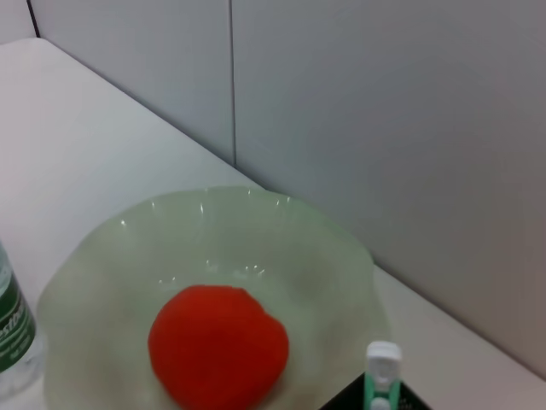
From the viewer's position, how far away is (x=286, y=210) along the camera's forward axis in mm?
407

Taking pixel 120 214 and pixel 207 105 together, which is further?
pixel 207 105

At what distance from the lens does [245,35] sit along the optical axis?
0.419 meters

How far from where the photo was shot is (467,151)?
1.059 feet

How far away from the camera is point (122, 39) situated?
57.1 centimetres

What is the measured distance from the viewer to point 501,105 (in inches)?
11.55

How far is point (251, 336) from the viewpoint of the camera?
30.1 centimetres

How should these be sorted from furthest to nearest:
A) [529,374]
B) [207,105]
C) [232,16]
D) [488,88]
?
[207,105] > [232,16] > [529,374] > [488,88]

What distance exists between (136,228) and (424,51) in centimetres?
23.2

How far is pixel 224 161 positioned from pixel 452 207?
256 mm

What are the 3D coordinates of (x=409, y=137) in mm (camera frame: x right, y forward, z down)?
(88, 348, -46)

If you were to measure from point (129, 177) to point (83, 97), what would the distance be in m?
0.168

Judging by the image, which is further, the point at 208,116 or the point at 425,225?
the point at 208,116

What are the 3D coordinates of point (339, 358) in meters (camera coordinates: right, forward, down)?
(0.041, 0.350, 0.102)

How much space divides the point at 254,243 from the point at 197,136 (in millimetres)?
184

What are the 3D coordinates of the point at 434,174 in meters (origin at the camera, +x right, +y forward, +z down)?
(0.105, 0.348, -0.021)

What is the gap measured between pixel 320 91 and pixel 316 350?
18.8cm

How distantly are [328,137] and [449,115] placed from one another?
0.352ft

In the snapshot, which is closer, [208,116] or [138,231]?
[138,231]

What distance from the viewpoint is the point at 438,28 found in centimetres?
29.7

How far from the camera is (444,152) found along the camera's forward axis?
13.19 inches

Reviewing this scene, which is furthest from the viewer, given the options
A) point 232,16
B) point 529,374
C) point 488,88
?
point 232,16

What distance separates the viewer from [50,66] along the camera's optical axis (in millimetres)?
665
